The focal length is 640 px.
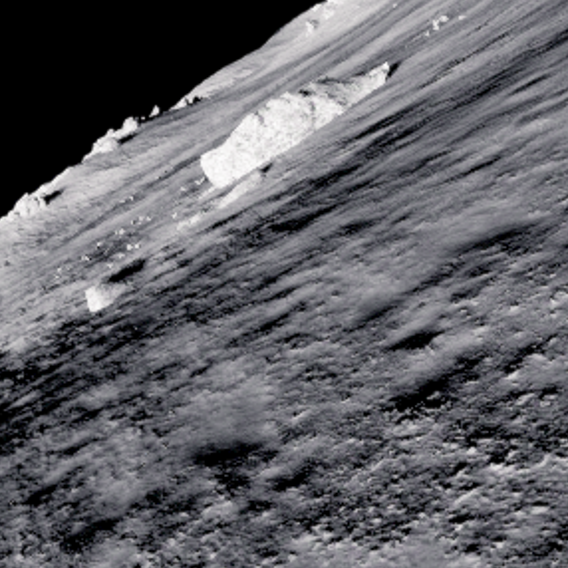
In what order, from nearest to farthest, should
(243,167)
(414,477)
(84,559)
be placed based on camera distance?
(414,477) < (84,559) < (243,167)

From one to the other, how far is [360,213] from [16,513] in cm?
775

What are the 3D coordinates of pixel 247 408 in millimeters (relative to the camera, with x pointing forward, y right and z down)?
(7846, -478, 1453)

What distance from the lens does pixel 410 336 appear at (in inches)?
283

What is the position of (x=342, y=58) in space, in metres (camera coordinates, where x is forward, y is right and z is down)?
(53.01, 4.86, -19.36)

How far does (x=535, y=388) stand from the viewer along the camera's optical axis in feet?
17.3

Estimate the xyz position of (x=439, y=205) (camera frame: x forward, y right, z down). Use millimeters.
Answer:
(10234, 2425, -1289)

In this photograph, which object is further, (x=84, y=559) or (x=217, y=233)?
(x=217, y=233)

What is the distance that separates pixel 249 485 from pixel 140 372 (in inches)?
224

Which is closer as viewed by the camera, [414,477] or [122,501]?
[414,477]

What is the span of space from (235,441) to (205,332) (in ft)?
14.2

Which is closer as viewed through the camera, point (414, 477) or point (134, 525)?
point (414, 477)

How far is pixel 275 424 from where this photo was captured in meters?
7.11

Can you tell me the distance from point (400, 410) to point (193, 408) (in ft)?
11.8

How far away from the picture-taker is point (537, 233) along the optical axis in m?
7.56

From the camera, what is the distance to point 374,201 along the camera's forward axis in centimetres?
1264

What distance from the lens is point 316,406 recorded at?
22.8 feet

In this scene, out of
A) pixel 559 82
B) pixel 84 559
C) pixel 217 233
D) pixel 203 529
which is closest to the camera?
pixel 203 529

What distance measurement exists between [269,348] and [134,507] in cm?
286

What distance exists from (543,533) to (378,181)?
34.4 feet

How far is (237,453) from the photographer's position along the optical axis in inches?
275

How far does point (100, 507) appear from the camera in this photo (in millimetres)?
7650

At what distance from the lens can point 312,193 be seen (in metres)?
16.9
